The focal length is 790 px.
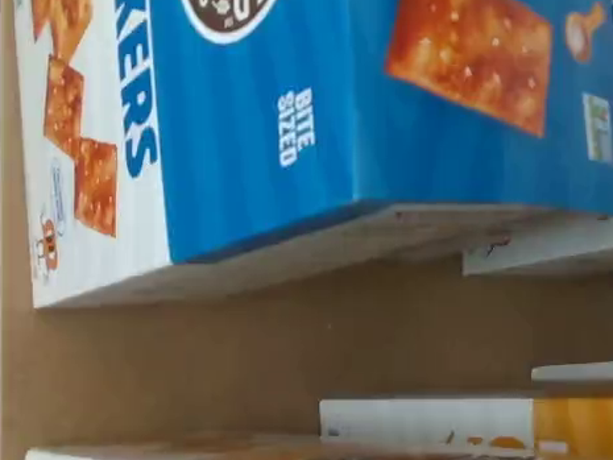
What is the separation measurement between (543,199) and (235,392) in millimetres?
224

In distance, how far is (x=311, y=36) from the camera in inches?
5.64

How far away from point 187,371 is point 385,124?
0.730ft

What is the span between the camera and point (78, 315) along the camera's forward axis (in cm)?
31.2

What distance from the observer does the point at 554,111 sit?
149 millimetres

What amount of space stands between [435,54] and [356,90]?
0.02 metres

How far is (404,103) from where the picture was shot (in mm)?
134

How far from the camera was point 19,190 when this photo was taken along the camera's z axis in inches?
12.19

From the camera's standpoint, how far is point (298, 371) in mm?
360

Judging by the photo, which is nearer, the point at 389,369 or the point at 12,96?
the point at 12,96

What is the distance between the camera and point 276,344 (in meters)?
0.36

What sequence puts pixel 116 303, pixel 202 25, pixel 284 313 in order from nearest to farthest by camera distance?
1. pixel 202 25
2. pixel 116 303
3. pixel 284 313

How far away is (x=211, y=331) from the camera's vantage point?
1.117ft

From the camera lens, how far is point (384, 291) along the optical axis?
396 millimetres

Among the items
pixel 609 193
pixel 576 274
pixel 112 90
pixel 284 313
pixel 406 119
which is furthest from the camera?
pixel 576 274

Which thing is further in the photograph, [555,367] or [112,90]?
[555,367]

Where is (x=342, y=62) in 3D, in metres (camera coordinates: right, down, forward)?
(0.006, -0.028, 0.135)

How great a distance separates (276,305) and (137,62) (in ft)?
0.57

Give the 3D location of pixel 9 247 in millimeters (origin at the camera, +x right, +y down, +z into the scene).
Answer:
(-112, 7, 304)

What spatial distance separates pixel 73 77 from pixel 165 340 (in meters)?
0.12

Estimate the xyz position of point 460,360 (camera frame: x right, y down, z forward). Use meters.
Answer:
(0.081, 0.068, 0.413)

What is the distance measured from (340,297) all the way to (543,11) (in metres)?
0.24

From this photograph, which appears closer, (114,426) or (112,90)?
(112,90)
